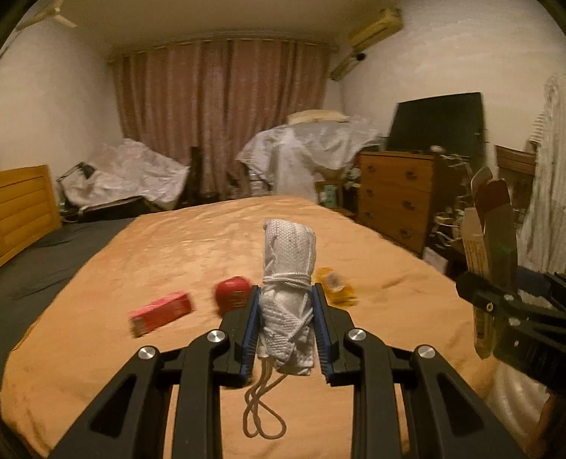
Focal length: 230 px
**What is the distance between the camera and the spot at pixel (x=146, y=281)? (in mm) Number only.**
526

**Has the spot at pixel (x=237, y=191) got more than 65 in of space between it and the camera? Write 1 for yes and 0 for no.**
1

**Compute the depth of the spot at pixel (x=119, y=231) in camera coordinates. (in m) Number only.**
0.98

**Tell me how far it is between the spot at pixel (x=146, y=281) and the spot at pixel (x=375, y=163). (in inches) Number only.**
62

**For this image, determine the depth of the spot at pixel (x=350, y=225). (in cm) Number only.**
85

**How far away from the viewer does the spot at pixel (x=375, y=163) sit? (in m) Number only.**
1.54

